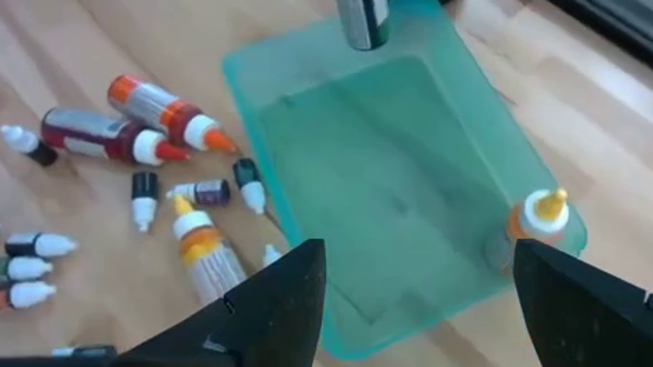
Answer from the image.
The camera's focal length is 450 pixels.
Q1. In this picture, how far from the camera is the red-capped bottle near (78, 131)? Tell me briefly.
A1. 35.9 centimetres.

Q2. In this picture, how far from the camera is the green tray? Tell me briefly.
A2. 38.8 centimetres.

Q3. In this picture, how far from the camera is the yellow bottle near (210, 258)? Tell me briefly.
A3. 31.7 centimetres.

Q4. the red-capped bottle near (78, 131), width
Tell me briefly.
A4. Probably around 3.4 centimetres.

